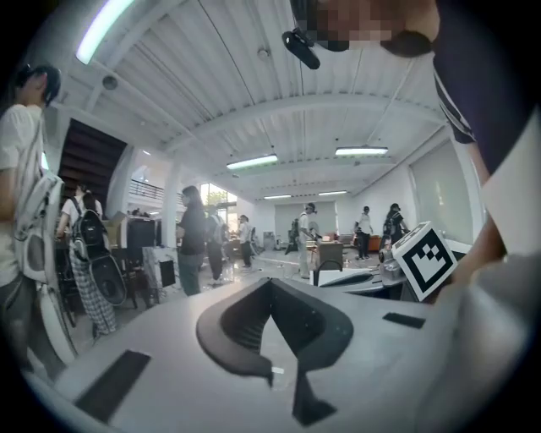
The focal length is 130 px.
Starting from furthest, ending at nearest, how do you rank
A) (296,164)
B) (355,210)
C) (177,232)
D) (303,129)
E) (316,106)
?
(355,210)
(296,164)
(303,129)
(316,106)
(177,232)

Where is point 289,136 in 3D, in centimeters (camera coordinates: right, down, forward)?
(40.2, -172.9, 246.7)

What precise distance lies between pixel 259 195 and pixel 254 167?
1.617 m

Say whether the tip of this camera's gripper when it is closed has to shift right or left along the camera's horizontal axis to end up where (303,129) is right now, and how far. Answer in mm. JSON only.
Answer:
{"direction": "right", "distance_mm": 658}

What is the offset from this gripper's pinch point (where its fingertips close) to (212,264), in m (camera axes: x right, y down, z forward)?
(-1.296, 0.999, 2.477)

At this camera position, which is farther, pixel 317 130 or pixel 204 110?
pixel 317 130

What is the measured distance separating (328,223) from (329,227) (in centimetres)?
14.2

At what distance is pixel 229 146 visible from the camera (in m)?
2.703

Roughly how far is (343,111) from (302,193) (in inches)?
138.08

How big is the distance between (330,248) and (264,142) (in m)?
2.737

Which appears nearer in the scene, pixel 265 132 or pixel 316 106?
pixel 316 106

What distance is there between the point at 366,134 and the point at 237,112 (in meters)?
2.692

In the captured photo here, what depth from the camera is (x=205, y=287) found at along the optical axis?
227.8 centimetres

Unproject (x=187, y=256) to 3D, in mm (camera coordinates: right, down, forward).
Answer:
(-871, 416, 1162)

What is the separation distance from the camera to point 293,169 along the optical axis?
3.635 meters

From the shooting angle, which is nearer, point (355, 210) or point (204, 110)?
point (204, 110)

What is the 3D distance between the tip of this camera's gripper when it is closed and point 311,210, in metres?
2.940

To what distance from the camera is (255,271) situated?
3443mm

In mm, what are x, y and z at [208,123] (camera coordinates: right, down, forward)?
(-1110, -1655, 1841)

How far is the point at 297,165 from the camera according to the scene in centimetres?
358.4

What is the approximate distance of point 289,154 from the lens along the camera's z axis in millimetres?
3154

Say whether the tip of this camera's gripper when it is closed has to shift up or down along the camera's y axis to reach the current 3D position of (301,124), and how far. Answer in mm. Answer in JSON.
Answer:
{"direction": "up", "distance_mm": 1826}

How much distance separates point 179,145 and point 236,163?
131.0 cm

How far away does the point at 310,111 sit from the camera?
1762mm

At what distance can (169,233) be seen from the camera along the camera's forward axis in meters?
2.375

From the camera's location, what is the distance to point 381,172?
3526 mm

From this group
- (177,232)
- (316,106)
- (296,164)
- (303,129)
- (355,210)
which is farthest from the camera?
(355,210)
